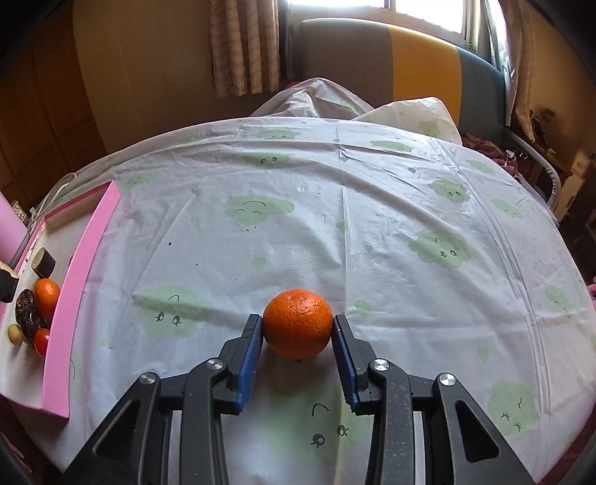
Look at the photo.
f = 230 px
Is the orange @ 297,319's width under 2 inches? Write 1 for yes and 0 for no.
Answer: 1
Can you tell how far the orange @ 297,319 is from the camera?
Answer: Approximately 0.108 meters.
